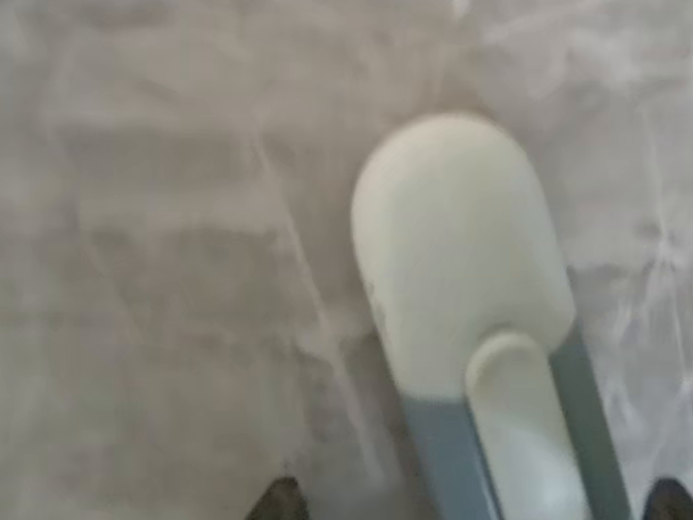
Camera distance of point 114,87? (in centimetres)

9.6 centimetres

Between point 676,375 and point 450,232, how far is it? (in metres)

0.052 metres

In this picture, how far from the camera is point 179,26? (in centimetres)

9.6 centimetres

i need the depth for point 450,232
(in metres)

0.094 metres

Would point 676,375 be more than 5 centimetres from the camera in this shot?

yes

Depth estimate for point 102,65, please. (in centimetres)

9.5 centimetres

